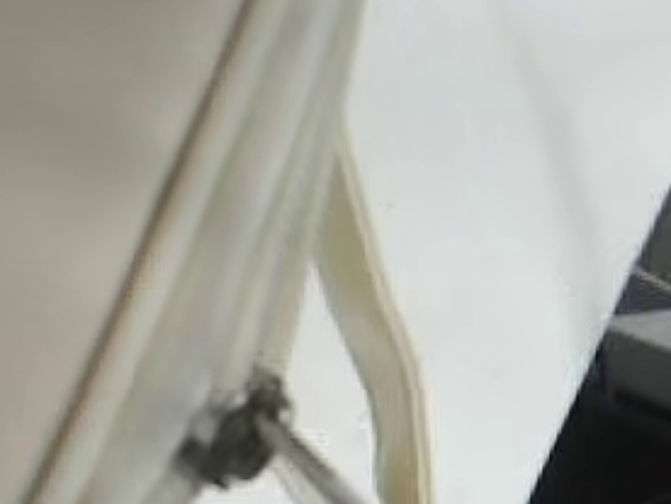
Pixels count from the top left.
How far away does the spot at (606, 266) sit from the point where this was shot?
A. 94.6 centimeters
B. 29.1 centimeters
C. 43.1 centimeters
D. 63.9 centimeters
B.
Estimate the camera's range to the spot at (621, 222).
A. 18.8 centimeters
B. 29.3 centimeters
B.
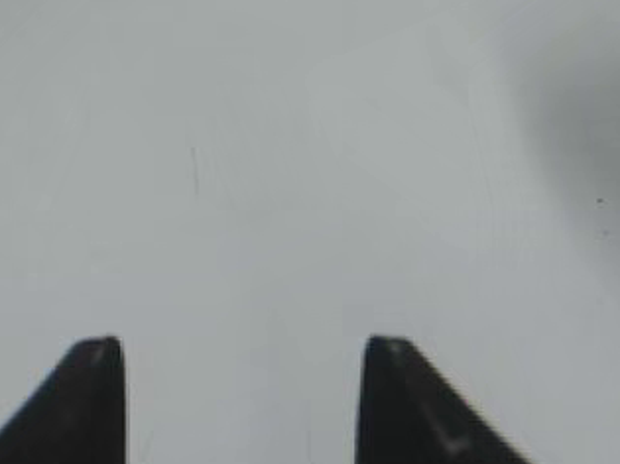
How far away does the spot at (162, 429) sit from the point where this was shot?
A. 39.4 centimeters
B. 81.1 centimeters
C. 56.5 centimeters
A.
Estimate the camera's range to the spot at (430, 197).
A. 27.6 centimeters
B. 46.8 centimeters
B.
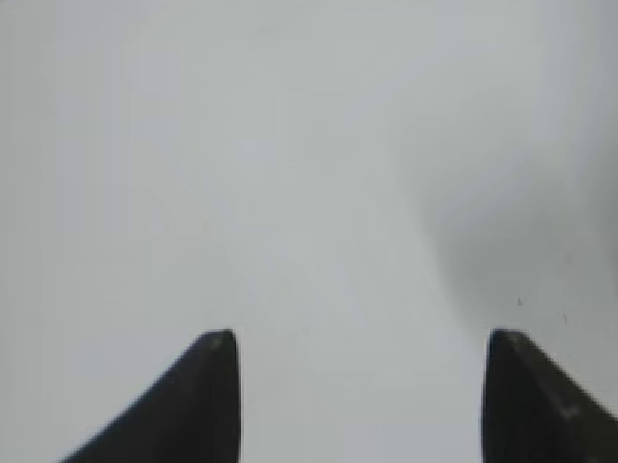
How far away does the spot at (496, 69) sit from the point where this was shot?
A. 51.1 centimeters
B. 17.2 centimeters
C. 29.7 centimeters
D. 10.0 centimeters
A.
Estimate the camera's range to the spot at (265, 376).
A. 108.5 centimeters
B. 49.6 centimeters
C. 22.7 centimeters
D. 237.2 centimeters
B.
